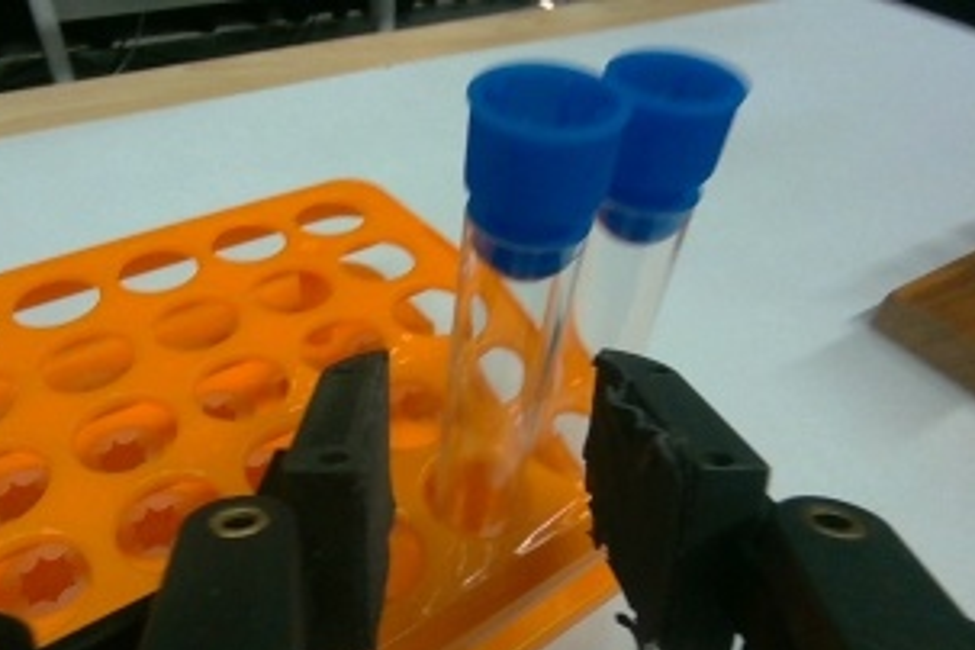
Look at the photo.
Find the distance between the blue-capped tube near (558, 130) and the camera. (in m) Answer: 0.066
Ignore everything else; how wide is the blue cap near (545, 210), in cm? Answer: 1.5
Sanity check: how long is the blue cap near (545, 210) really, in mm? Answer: 22
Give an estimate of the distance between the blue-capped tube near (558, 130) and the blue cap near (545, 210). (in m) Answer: 0.008
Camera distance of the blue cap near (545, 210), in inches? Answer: 2.8
